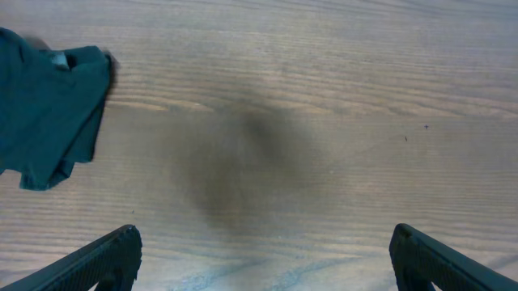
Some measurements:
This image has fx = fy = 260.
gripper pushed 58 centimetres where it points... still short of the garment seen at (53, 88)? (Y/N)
N

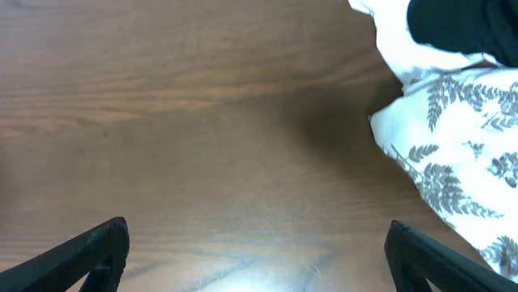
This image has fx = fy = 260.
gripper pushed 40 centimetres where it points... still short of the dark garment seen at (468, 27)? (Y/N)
N

